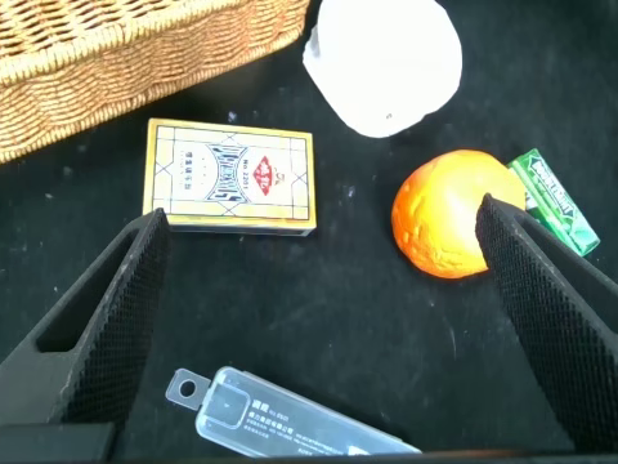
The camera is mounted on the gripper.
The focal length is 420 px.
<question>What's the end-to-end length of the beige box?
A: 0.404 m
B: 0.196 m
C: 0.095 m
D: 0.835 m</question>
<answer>C</answer>
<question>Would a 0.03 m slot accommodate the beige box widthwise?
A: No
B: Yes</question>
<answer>A</answer>
